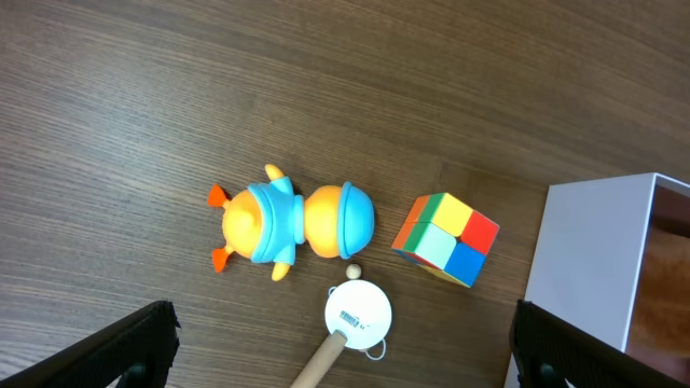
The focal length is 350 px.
Input: If the blue-and-orange toy and the two-by-two puzzle cube at (446, 236) swapped places, which one would move leftward in the picture, the blue-and-orange toy or the two-by-two puzzle cube at (446, 236)?
Output: the two-by-two puzzle cube
Input: Would an arrow drawn from the gripper pointing toward the blue-and-orange toy aim to the right or left?
Output: left
